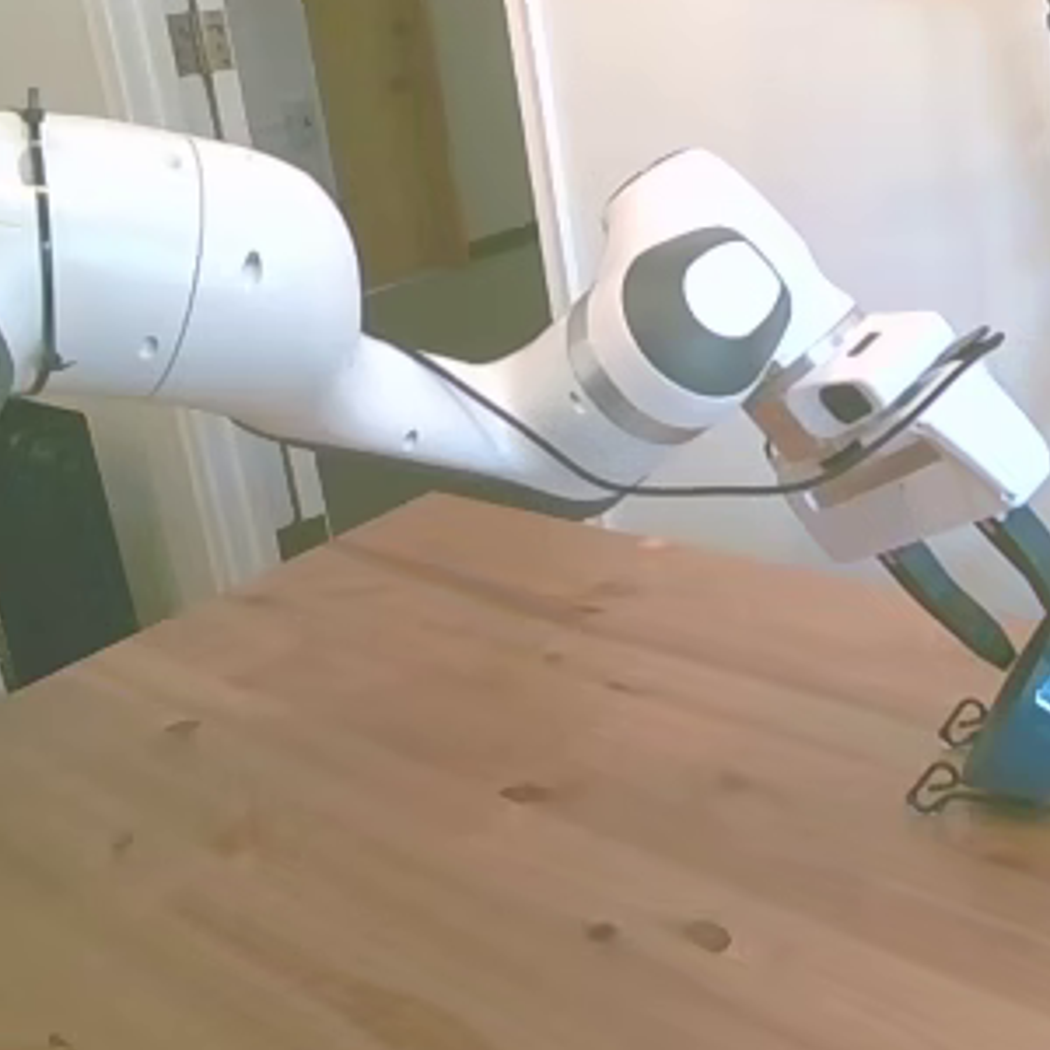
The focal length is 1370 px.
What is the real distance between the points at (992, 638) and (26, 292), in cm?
56.6
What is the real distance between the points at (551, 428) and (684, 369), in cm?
8.9
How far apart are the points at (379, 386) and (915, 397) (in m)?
0.265
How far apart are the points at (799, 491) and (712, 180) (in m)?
0.205
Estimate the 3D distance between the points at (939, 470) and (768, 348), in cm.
11.2
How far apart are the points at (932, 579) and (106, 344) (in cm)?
49.5
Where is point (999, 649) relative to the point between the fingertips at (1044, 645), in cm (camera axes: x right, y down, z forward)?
-1.6, 1.0, 3.5
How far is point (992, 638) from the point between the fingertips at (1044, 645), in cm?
4.1
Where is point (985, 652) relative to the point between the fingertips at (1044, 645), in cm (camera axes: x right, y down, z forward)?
-2.5, 1.1, 3.1
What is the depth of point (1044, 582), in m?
0.716
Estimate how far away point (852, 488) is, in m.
0.784
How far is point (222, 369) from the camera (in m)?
0.534
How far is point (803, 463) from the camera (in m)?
0.803
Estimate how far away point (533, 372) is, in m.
0.711
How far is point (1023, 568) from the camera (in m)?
0.719
